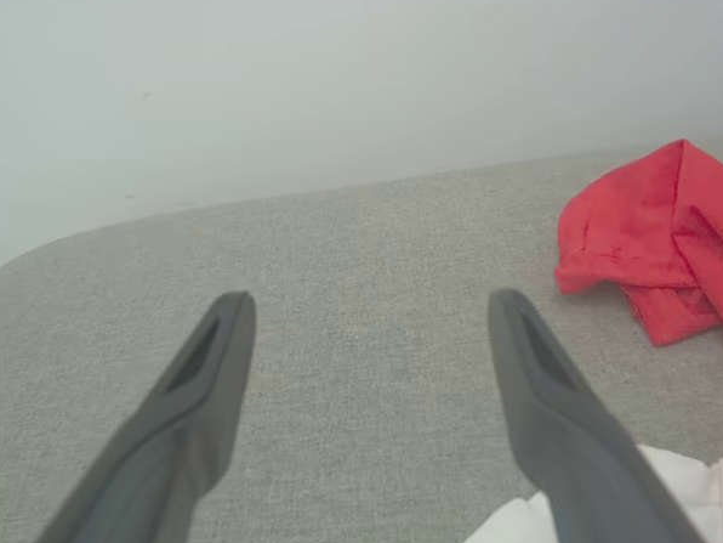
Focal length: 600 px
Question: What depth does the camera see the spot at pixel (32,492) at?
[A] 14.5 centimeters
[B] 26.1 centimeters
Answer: B

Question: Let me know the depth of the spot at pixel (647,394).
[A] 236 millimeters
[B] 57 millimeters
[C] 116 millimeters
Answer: A

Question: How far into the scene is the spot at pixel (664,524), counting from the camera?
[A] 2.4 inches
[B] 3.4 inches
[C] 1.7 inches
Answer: A

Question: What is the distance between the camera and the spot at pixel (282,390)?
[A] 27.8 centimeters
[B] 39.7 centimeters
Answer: A

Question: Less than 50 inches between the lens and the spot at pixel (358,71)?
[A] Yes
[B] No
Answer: A

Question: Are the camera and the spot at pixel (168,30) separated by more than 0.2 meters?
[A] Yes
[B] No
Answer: A

